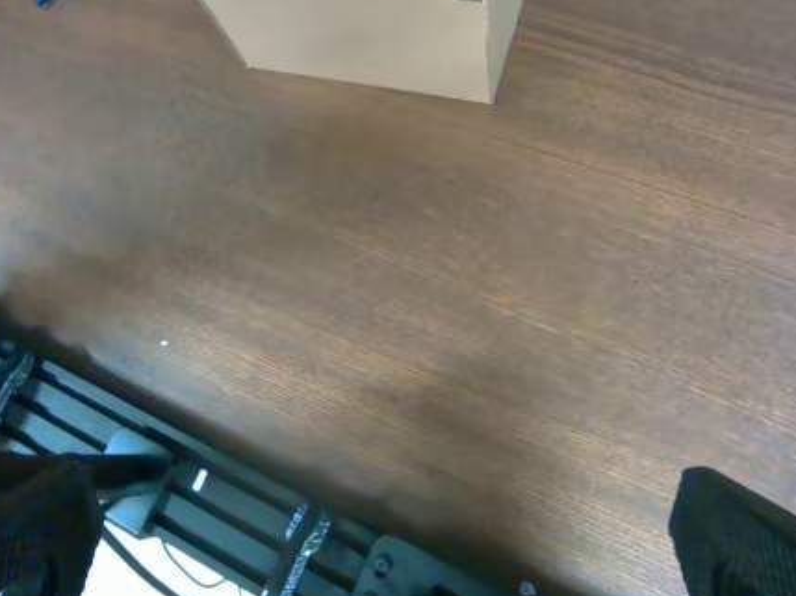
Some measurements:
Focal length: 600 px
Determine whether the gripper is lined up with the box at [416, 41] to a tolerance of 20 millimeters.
Nope.
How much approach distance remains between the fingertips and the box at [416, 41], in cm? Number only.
31.0
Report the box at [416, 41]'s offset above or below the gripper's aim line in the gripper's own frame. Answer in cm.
up: 4.7
